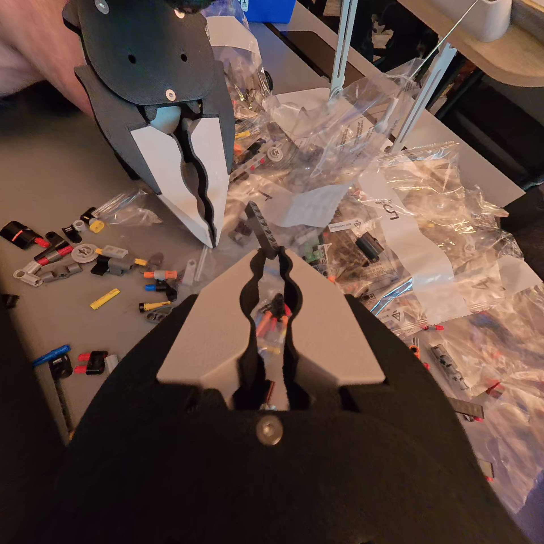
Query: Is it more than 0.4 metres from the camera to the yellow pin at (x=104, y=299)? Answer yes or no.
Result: no
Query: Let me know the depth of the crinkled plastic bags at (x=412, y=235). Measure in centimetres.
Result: Maybe 23.1 centimetres.
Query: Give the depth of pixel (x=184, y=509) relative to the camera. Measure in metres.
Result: Somewhere near 0.039 metres.
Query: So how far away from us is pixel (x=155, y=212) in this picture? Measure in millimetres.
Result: About 224 millimetres from the camera.
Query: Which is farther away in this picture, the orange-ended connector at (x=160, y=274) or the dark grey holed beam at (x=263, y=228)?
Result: I'd go with the orange-ended connector.
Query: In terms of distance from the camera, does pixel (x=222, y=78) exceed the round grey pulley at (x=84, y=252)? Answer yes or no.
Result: no
